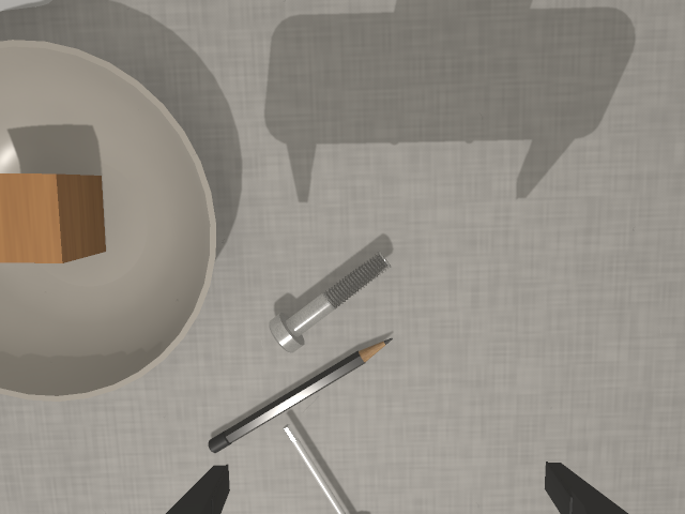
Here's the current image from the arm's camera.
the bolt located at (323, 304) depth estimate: 27.3 cm
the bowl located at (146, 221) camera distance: 28.1 cm
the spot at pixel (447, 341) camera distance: 29.2 cm
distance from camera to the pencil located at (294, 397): 29.0 cm
